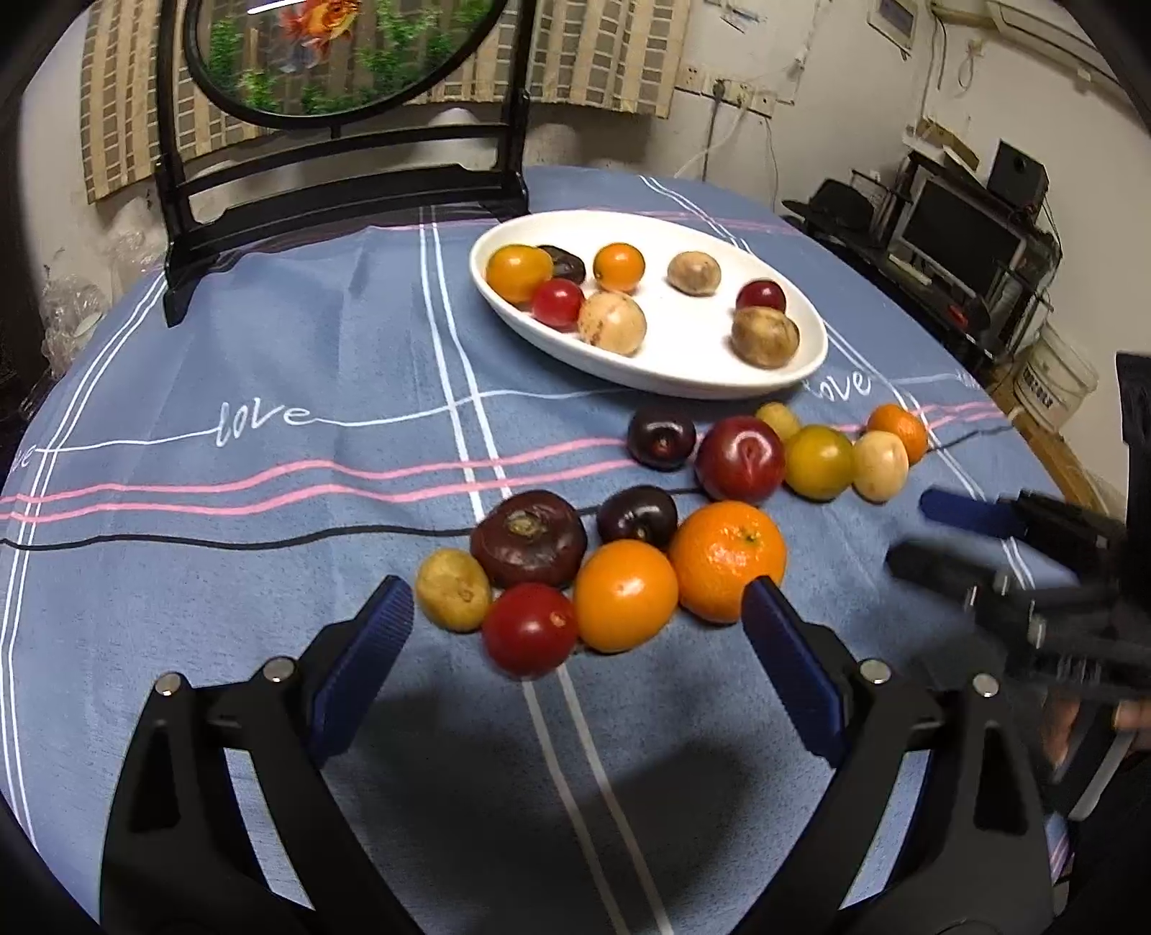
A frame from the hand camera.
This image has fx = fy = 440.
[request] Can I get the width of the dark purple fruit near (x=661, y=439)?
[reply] I'd estimate 3.1 centimetres.
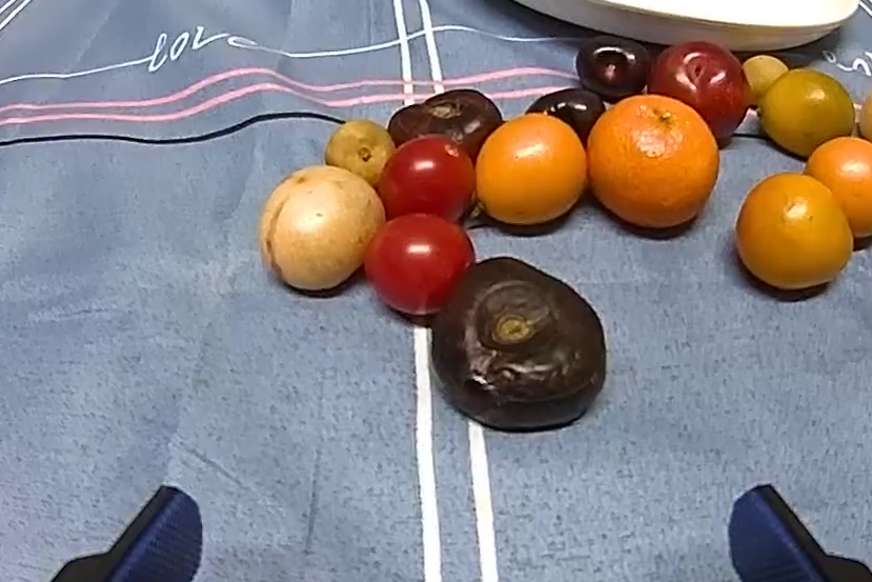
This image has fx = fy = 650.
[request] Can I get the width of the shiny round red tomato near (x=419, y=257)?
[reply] I'd estimate 2.6 centimetres.
